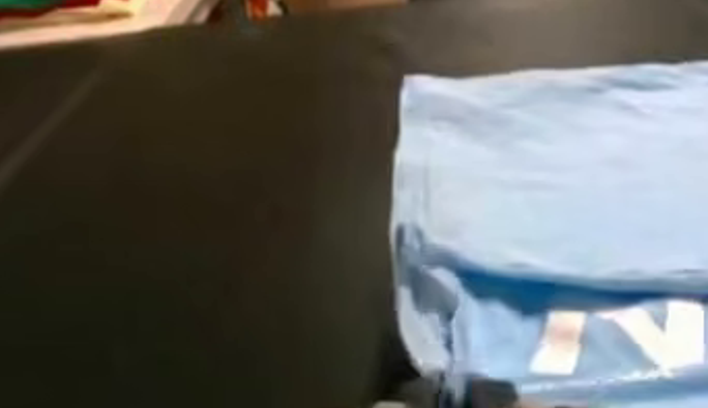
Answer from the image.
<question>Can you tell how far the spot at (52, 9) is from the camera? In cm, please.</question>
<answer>~73.4 centimeters</answer>
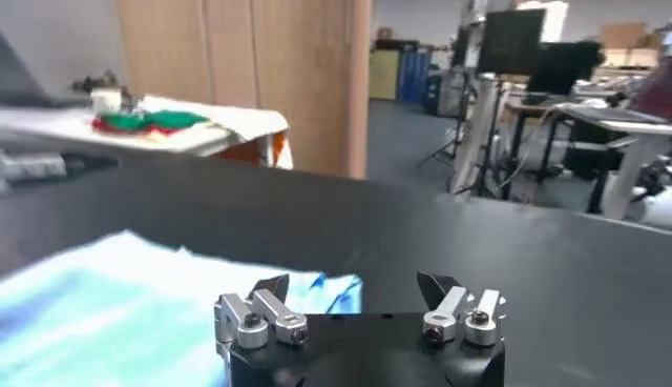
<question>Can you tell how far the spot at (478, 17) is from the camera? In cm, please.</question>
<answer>~329.6 centimeters</answer>
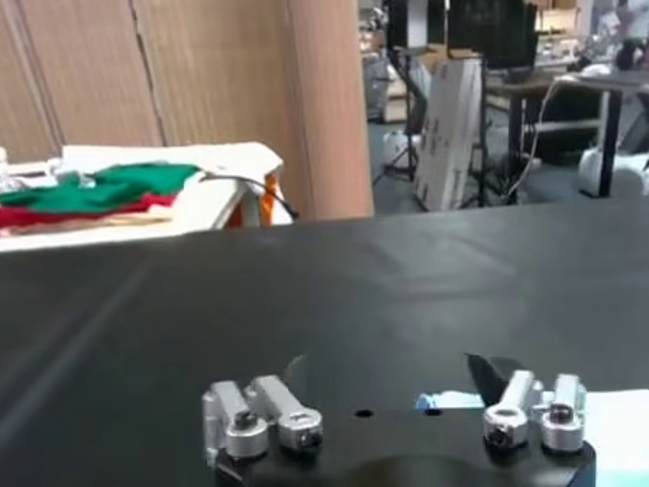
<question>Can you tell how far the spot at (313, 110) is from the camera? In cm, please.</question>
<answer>~171.5 centimeters</answer>
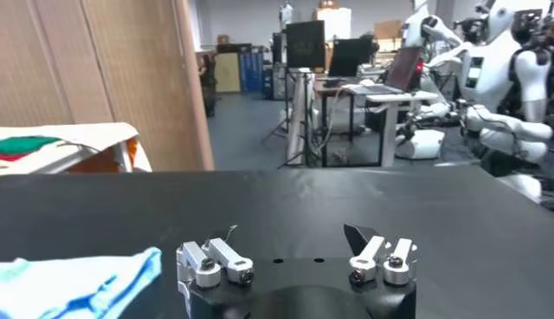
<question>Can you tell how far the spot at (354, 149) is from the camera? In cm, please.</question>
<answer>~315.8 centimeters</answer>
